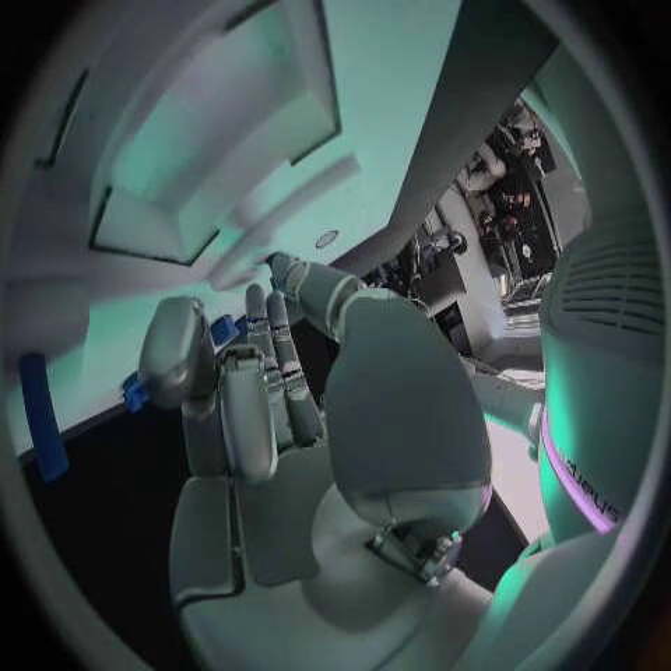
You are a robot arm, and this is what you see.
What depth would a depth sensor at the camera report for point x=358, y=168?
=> about 9 centimeters
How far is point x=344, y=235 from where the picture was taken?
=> about 19 centimeters
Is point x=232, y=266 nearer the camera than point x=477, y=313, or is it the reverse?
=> point x=232, y=266
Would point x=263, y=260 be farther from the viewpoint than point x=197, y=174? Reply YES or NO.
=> YES
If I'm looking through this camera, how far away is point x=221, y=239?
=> about 8 centimeters
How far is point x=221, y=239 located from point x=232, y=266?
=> about 3 centimeters
